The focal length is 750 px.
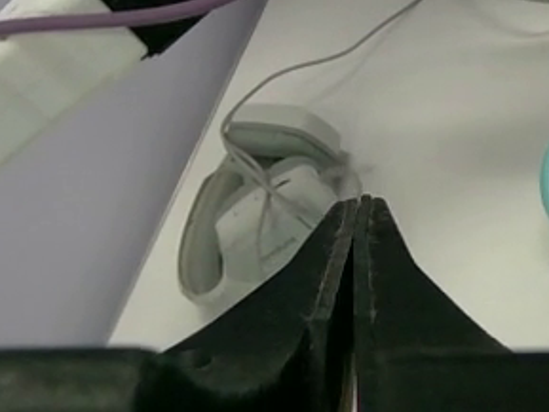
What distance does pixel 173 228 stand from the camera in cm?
87.3

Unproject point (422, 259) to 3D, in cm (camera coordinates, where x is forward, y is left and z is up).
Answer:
(57.9, -11.5, -4.1)

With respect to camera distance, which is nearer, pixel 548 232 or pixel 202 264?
pixel 548 232

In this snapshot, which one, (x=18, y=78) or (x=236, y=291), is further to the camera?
(x=236, y=291)

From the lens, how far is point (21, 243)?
0.879m

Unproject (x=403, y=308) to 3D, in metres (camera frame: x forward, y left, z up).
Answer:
(0.089, -0.015, -0.012)

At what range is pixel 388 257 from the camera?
10.8 centimetres

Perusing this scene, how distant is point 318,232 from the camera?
4.87 inches

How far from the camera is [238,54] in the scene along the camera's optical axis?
3.298 feet

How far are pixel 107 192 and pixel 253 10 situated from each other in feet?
1.019

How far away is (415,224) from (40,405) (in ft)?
1.891

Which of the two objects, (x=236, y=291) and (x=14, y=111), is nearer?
(x=14, y=111)

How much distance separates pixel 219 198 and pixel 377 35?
0.225 meters

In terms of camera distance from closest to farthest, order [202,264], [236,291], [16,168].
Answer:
1. [236,291]
2. [202,264]
3. [16,168]

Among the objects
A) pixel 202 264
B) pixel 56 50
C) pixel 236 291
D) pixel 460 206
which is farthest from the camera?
pixel 202 264

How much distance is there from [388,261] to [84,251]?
33.33 inches

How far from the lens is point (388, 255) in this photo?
10.8 centimetres

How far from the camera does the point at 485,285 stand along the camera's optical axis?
524 millimetres

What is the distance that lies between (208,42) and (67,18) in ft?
2.088

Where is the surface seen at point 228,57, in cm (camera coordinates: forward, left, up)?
(100.2, 5.9, 19.7)

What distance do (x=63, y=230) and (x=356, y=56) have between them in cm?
39.3

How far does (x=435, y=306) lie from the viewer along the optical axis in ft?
0.293

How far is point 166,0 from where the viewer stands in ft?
1.207
